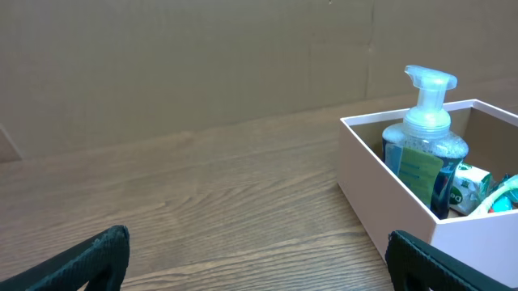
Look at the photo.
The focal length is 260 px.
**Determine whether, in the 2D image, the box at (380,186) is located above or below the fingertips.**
Above.

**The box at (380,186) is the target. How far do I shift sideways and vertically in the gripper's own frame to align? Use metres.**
0.116 meters right and 0.073 meters down.

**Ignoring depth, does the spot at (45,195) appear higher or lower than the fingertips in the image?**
Higher.

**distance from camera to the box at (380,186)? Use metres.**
0.250 meters.

